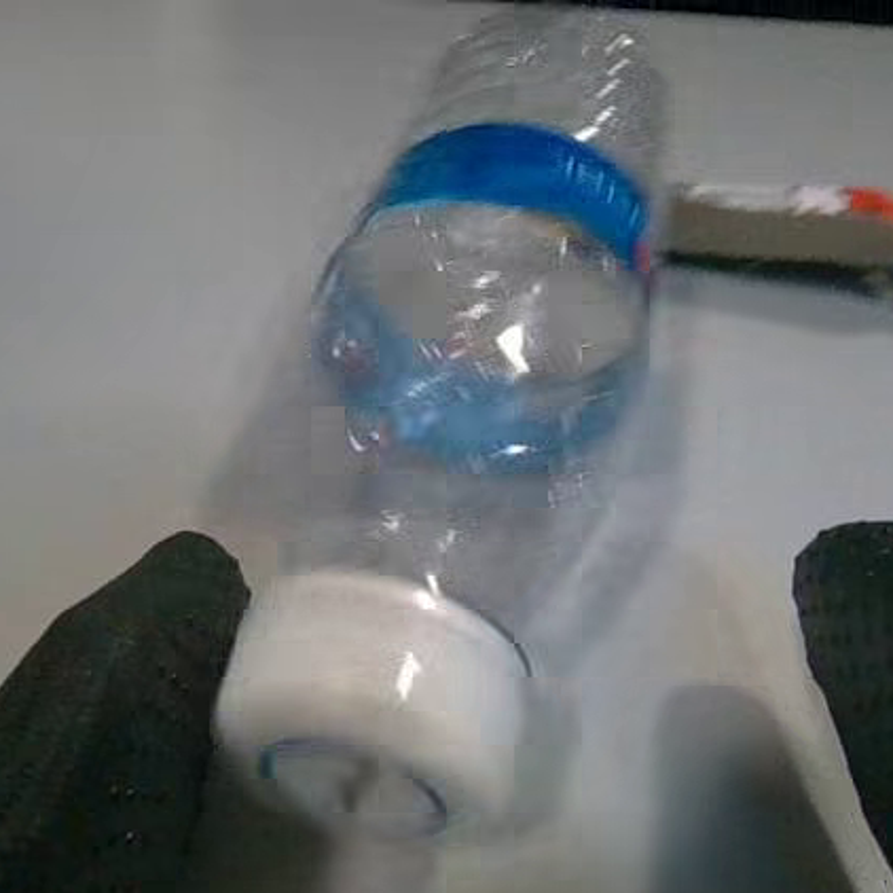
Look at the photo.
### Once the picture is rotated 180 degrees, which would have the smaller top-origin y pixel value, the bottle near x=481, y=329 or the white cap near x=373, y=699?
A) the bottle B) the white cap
B) the white cap

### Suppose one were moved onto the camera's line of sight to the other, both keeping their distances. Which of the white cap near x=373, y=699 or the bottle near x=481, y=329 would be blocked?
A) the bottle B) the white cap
A) the bottle

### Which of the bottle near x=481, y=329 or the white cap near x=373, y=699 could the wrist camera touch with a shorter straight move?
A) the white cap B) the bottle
A) the white cap

